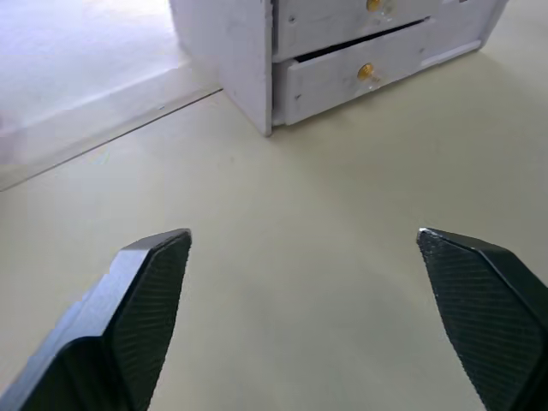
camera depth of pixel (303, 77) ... 24cm
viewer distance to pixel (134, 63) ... 33cm
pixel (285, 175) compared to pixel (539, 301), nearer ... pixel (539, 301)
